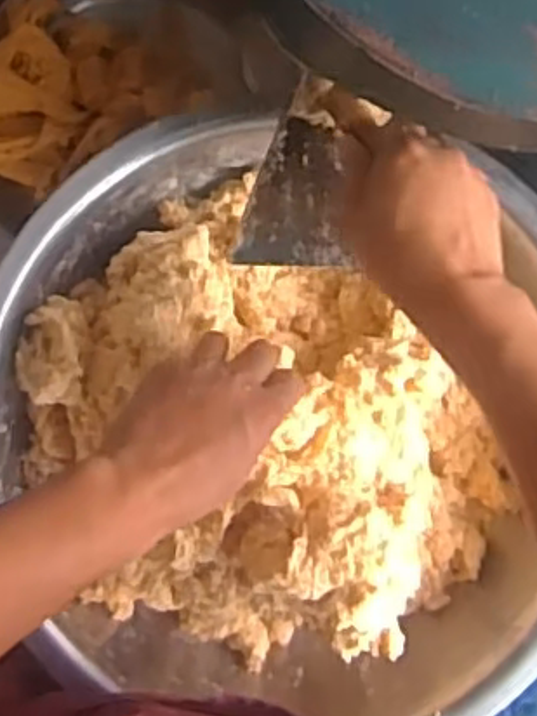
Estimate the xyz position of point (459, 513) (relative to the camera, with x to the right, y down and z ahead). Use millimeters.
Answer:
(146, 119, 765)

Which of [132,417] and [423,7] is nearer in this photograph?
[423,7]

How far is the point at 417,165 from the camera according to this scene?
516 mm

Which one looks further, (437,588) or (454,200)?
(437,588)

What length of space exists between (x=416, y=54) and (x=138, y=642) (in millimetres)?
522

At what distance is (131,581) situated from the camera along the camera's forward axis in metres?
0.70

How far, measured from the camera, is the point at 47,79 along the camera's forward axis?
129.6 cm

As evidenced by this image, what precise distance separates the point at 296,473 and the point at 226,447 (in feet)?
0.42

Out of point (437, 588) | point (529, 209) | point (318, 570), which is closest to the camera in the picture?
point (318, 570)

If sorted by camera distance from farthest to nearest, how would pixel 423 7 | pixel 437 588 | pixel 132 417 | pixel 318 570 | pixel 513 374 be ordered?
pixel 437 588 > pixel 318 570 > pixel 132 417 > pixel 513 374 > pixel 423 7

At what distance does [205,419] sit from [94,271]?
22.6 cm

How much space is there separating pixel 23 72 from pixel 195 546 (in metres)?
0.84

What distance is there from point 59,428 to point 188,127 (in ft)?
0.74

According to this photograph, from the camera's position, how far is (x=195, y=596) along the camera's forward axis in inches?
27.91

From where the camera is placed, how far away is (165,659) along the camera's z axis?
2.382 feet

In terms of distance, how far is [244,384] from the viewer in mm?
540

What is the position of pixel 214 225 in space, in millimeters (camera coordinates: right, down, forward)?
(-39, -97, 711)

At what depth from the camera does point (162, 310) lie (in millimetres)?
649

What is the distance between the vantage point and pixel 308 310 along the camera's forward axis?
738 mm

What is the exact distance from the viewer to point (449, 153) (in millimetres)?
523

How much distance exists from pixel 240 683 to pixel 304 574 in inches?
6.89

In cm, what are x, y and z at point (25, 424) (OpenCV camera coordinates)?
(-17.0, 4.7, 68.4)

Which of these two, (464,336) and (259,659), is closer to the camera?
(464,336)
